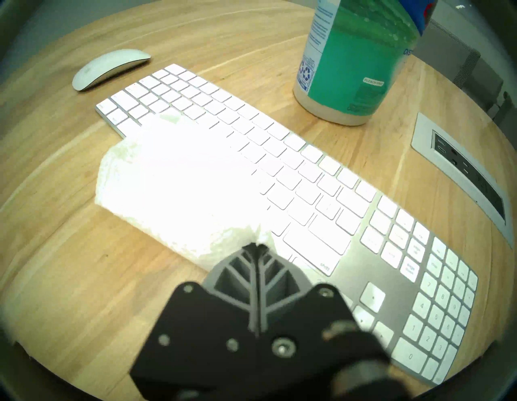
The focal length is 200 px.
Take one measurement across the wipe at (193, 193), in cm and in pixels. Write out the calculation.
Actual size ≈ 9.0 cm
Opposite edges: (163, 244), (225, 143)
Size in the image = √((225 - 163)² + (244 - 143)²) = 119 px
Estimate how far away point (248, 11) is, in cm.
43.8
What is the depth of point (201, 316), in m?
0.056
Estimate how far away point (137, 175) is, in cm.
12.9
